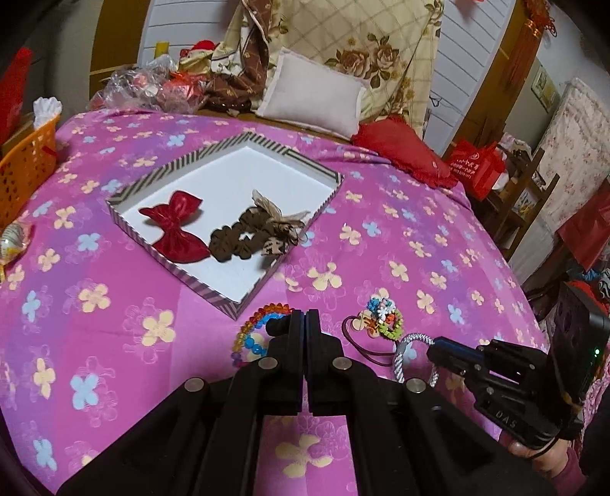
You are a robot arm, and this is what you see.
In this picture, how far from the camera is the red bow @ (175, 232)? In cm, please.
around 24.3 centimetres
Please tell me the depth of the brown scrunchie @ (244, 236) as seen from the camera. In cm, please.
around 28.3 centimetres
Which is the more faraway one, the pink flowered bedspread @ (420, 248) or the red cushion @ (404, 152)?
the red cushion
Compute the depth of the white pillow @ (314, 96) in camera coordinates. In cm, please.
around 77.5 centimetres
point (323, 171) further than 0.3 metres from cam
yes
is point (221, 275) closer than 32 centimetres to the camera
yes
